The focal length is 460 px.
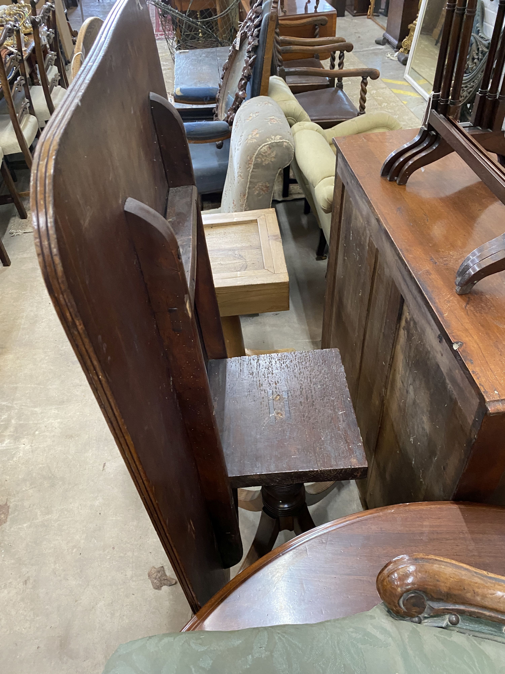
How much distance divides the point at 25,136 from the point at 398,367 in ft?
9.77

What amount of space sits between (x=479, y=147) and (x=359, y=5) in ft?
24.7

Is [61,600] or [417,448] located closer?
[417,448]

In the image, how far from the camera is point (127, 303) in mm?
500

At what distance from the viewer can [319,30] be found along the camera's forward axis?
4254mm

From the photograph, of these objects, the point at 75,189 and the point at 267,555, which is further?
the point at 267,555

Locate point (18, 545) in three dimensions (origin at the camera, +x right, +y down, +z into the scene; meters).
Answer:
(-0.81, 0.72, 1.58)

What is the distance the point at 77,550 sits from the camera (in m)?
1.56

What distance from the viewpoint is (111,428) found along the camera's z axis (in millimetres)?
478

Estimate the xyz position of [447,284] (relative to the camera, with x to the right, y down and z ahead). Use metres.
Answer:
(0.36, -0.10, 0.86)

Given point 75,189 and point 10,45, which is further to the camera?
point 10,45

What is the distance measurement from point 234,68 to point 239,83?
370mm

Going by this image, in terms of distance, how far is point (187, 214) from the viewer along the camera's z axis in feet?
2.59

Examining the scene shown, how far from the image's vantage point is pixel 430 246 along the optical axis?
0.95 meters

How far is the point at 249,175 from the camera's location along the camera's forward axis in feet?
5.92

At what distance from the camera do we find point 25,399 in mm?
2066

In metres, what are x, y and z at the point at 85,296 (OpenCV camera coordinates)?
(-0.14, -0.03, 0.39)

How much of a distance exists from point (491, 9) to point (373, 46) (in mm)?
2959

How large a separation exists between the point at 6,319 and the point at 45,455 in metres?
0.97

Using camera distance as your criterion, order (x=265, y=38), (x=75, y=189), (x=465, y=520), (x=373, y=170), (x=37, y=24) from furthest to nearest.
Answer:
(x=37, y=24), (x=265, y=38), (x=373, y=170), (x=465, y=520), (x=75, y=189)

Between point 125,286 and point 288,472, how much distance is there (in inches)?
22.9

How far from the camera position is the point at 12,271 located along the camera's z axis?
2779 millimetres

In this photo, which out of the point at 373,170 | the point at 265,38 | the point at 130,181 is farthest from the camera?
the point at 265,38
